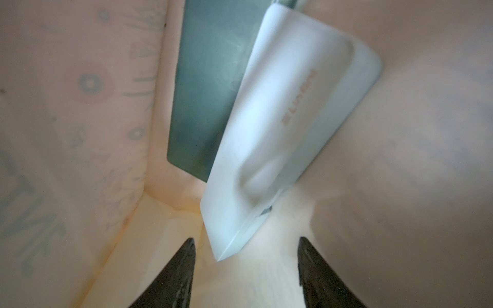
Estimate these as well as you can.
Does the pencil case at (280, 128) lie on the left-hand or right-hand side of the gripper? right
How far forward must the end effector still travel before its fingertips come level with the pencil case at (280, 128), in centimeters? approximately 3 cm
